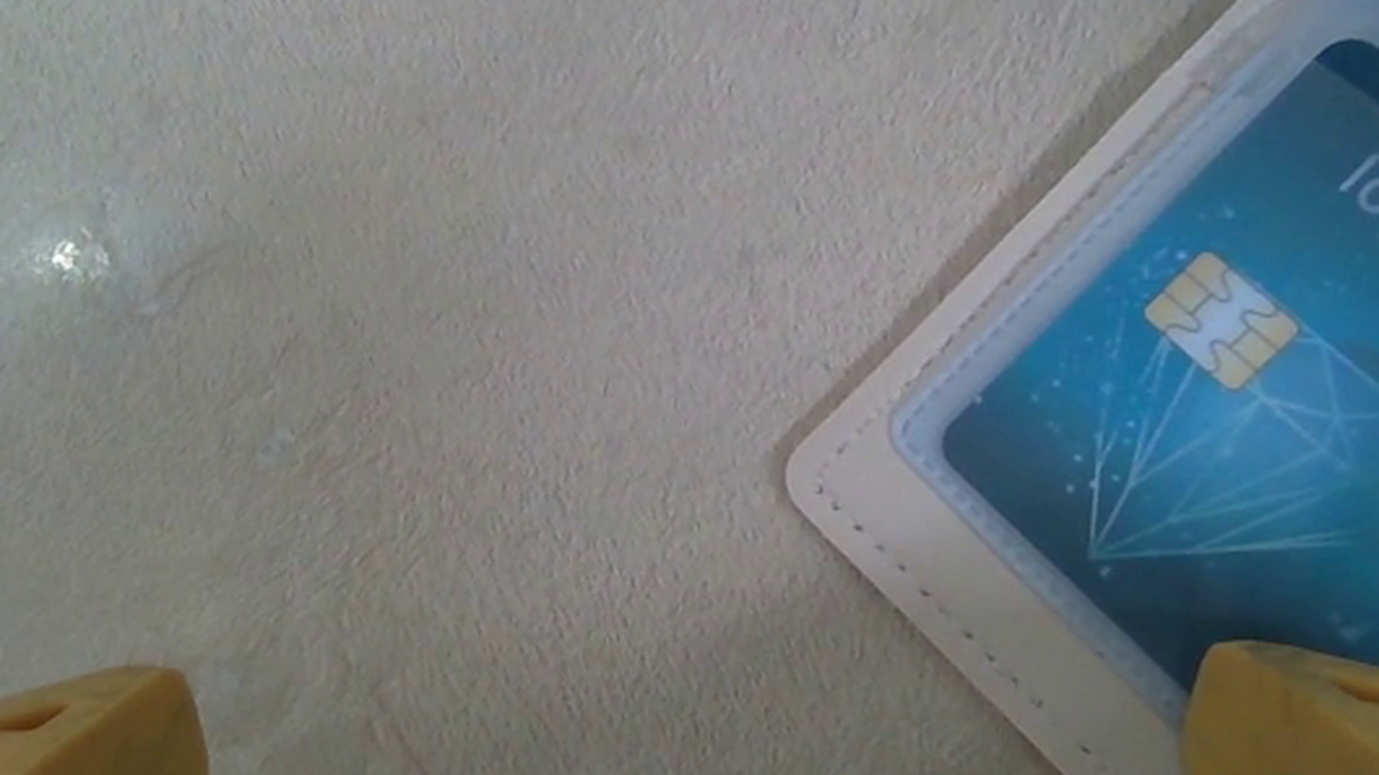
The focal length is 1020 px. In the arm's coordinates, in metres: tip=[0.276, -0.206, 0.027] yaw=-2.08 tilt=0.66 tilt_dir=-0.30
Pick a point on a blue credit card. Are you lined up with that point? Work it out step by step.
Blue credit card: at (1211, 438)
Where the gripper would land if lowered vertically: (703, 679)
Gap right in the picture ≈ 0.050 m
Gap up in the picture ≈ 0.025 m
Picture right, in the arm's axes = (cos(yaw), sin(yaw)) = (cos(-2.08), sin(-2.08)) = (-0.487, -0.873)
Picture up, in the arm's axes = (-sin(yaw), cos(yaw)) = (0.873, -0.487)
Move = gap right × picture right + gap up × picture up = 0.050 × (-0.487, -0.873) + 0.025 × (0.873, -0.487) = (-0.003, -0.056) m
Goal = tip + move = (0.276, -0.206) + (-0.003, -0.056) = (0.273, -0.262) m
Distance to move = √((-0.003)² + (-0.056)²) = 0.056 m
Lined up (within 0.02 m)? 0.056 ≥ 0.02, so no
